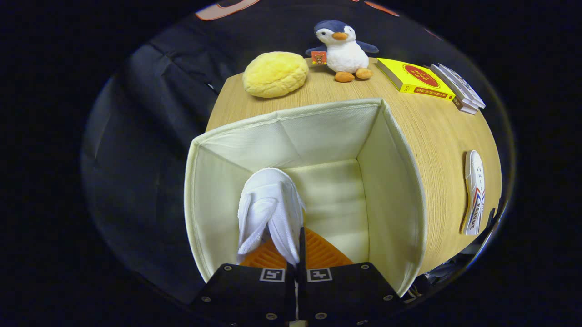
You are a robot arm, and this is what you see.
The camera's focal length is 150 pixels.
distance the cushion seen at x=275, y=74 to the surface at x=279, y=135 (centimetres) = 22.4
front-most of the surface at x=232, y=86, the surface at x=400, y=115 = surface at x=400, y=115
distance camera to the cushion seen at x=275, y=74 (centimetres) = 26.4
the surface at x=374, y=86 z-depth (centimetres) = 30.2
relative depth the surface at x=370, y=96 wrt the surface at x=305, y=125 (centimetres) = 15.3
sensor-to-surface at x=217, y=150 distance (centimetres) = 17.1
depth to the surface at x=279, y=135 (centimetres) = 15.9
